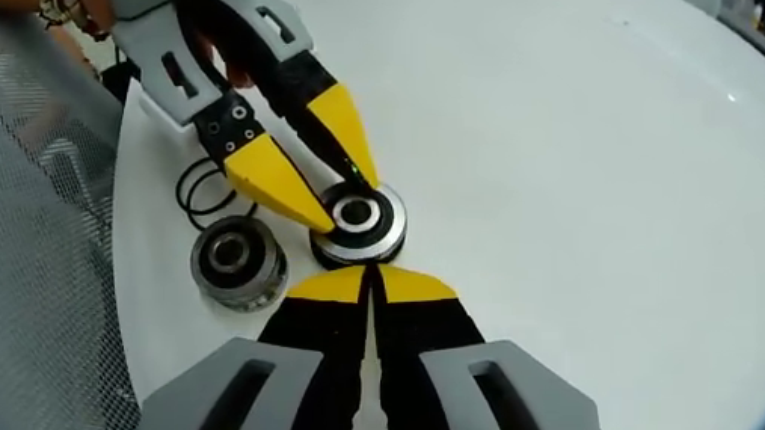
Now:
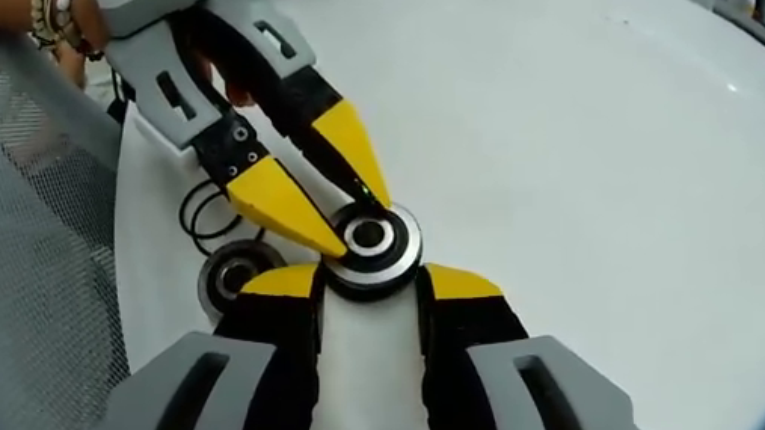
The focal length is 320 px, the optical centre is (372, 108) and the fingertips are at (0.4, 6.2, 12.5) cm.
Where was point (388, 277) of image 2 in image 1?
[372, 254]
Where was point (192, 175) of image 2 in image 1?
[191, 152]
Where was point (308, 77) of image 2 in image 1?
[305, 62]
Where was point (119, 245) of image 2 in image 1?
[117, 219]
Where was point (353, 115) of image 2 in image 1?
[347, 98]
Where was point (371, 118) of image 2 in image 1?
[364, 103]
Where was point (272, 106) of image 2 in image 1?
[269, 87]
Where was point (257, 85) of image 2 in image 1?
[256, 67]
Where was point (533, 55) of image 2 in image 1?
[530, 51]
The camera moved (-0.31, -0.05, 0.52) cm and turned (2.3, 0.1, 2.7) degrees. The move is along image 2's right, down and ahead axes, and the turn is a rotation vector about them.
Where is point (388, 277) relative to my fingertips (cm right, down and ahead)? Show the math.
In image 1: (372, 254)
Lens distortion: too large to triangulate
Depth ≈ 10.8 cm
Right of the camera ≈ 0.6 cm
Down from the camera ≈ 6.3 cm
From the fingertips = (right, down, depth) - fingertips = (0.6, 6.3, 10.8) - (0.4, 6.2, 12.5) = (0.2, 0.1, -1.7) cm
Would the fingertips close on that exact spot? yes
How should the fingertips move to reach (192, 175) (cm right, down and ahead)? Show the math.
In image 1: (191, 152)
Lens distortion: too large to triangulate
Depth ≈ 17.8 cm
Right of the camera ≈ -11.5 cm
Down from the camera ≈ 4.3 cm
From the fingertips = (right, down, depth) - fingertips = (-11.5, 4.3, 17.8) - (0.4, 6.2, 12.5) = (-11.9, -1.9, 5.3) cm
Would the fingertips close on that exact spot? no
